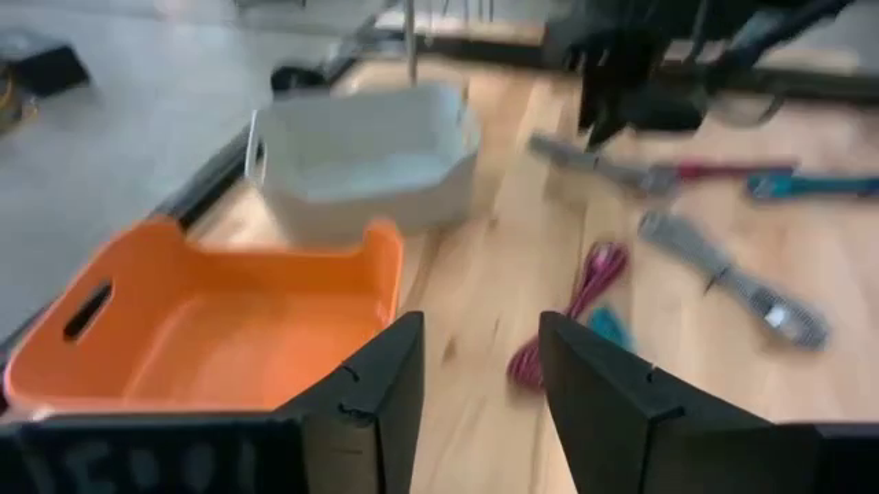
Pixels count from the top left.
gripper axis vs the small white bin at pixel (371, 151): inside 4 centimeters? True or false?
false
I need to point straight at the orange bin at pixel (187, 328). How much left/right, how much up/down? (in cm) Positive means right and down.
-20.7, 11.6
How far ahead of your fingertips is the orange bin at pixel (187, 328), counting only the way the gripper faces? (in cm)
20.0
Please estimate how far the small white bin at pixel (371, 151) lies ahead of the gripper tips along its pointing axis. (in cm)
39.7
